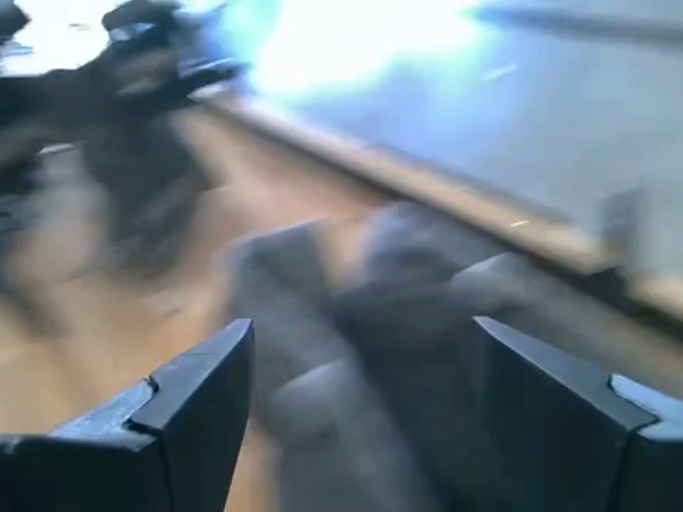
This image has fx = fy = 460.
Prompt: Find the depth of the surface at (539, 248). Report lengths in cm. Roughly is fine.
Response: That's 38 centimetres.

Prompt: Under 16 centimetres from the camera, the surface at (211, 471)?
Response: Yes.

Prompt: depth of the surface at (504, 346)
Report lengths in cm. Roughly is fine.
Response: That's 9 centimetres.

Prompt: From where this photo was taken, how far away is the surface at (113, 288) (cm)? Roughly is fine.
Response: It's about 52 centimetres away.

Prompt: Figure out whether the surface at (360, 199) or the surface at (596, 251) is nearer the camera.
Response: Looks like the surface at (596, 251).

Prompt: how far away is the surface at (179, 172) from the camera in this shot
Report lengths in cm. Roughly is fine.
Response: 44 centimetres.

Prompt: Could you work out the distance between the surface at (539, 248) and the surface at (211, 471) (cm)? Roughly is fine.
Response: Estimated: 36 centimetres.

